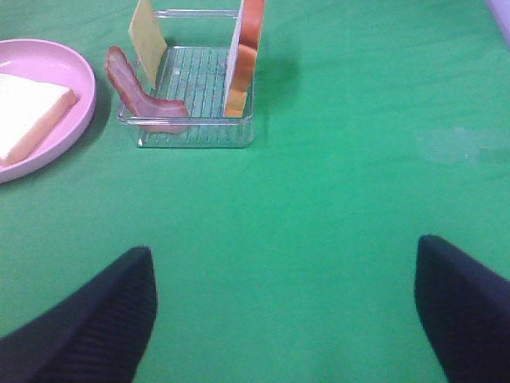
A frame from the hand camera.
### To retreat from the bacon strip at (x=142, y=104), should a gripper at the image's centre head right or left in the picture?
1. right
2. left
1. right

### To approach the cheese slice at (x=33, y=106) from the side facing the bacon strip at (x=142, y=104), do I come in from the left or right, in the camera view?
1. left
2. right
2. right

